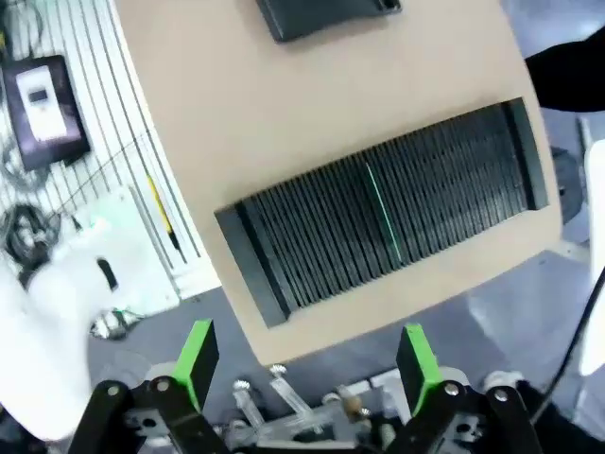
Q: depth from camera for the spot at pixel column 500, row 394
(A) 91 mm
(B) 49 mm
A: (A)
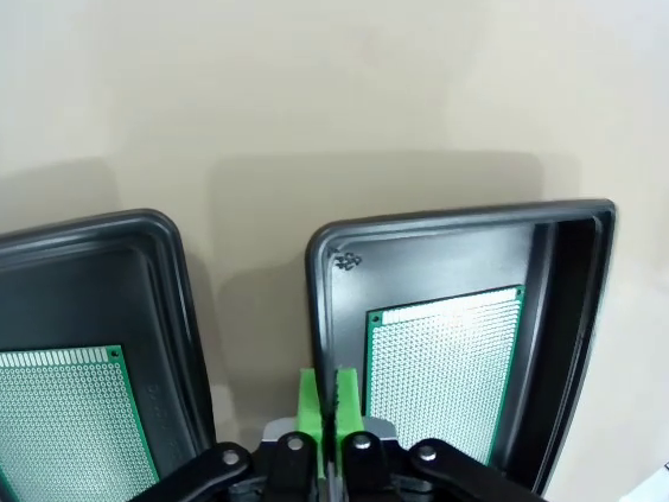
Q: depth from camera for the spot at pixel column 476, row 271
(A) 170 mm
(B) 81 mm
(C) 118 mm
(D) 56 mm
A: (A)
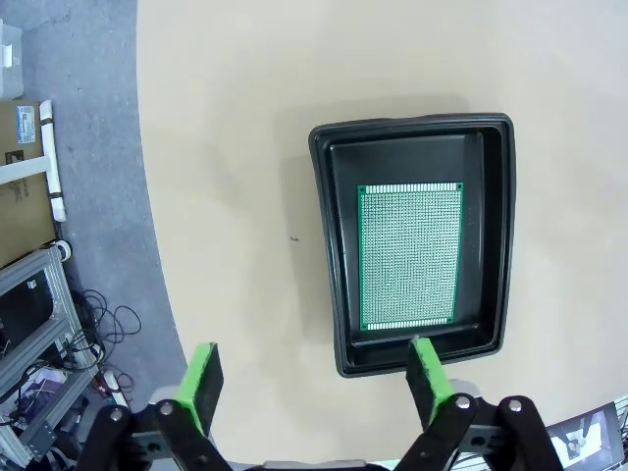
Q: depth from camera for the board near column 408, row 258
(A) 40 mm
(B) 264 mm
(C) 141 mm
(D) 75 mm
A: (B)
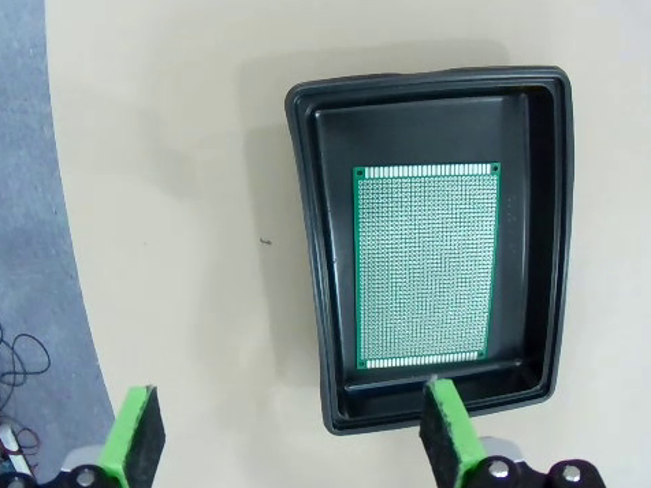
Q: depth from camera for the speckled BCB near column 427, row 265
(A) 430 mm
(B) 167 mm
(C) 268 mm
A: (C)
